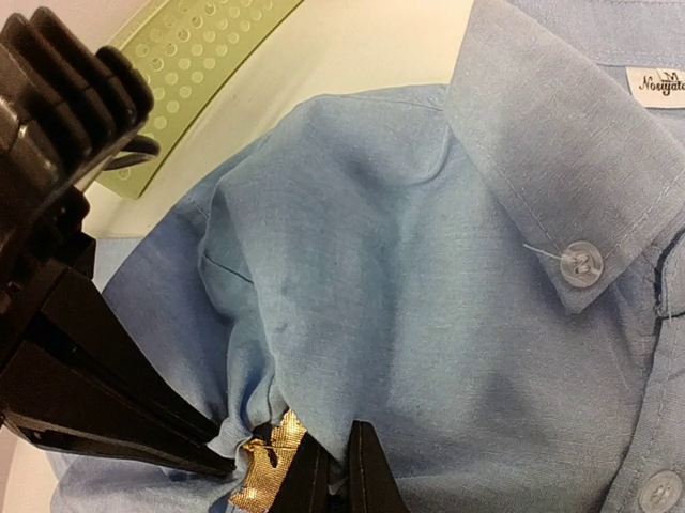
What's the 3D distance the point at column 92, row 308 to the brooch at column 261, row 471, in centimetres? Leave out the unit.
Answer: 7.0
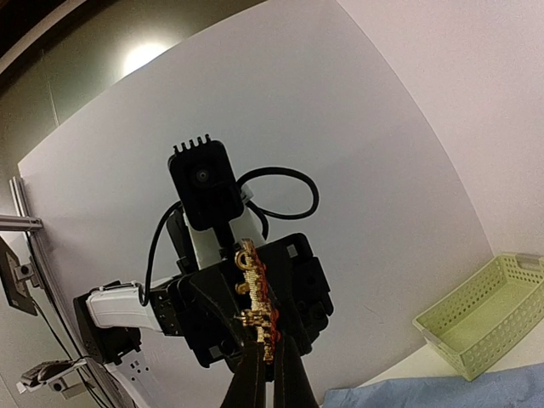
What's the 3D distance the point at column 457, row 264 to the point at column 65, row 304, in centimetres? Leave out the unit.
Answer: 101.0
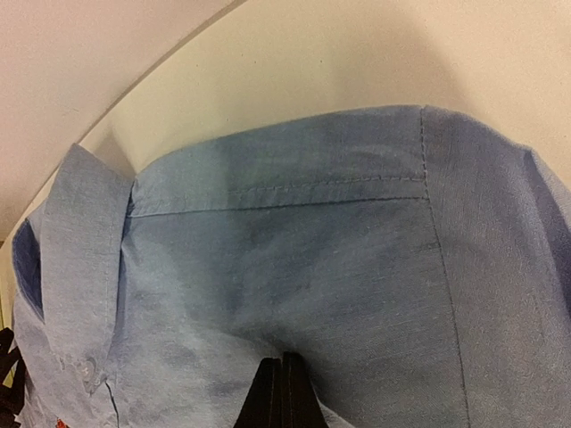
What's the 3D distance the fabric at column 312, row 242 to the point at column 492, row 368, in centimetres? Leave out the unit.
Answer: 7.8
